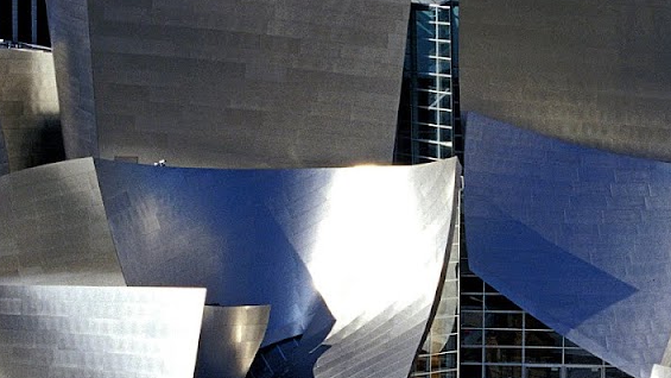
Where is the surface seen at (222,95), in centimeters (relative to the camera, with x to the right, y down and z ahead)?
(-375, -311, 5508)

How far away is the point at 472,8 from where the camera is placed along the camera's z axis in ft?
182

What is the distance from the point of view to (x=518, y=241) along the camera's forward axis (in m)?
54.4

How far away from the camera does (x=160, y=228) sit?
5179 centimetres

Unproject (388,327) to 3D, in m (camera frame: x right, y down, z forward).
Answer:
(1.64, 4.27, 50.15)

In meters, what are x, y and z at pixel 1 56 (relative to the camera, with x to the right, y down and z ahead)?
(-12.23, -4.86, 61.43)

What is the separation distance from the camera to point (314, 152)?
185 ft

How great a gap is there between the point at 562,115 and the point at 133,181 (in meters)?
15.5

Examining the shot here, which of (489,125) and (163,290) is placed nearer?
(163,290)

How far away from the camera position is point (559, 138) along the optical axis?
2249 inches

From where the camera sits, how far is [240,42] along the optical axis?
5473 centimetres

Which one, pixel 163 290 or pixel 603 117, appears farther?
pixel 603 117

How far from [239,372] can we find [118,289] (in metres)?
4.52

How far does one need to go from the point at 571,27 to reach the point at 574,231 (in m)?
7.02

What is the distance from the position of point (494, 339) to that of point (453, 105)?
904 cm

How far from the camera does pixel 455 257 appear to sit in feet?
175

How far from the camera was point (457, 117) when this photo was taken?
196 ft

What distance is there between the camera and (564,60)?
184 feet

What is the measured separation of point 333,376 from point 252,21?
41.8ft

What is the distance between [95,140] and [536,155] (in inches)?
586
